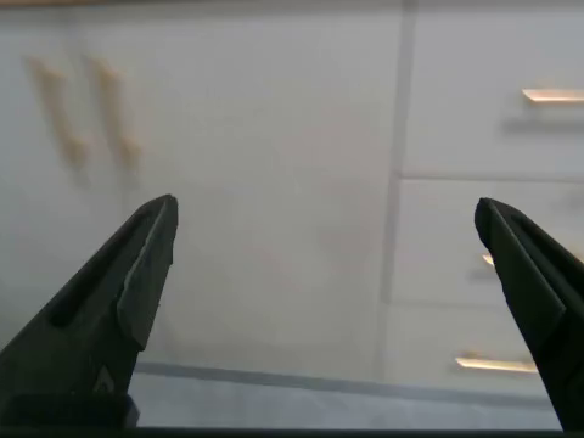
### Is the spot at 481,265 further away from the camera than the spot at 132,46? Return JSON.
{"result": true}

### Please tell me the depth of the spot at 453,100 as seen from the camera. I need it in m. Return JSON.
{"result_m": 0.556}

### What's the 3D distance the spot at 405,123 to the spot at 403,237 (m)? Return JSON.
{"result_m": 0.207}

### Let me know the depth of the spot at 243,39. I need it in m. Return JSON.
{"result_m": 0.555}

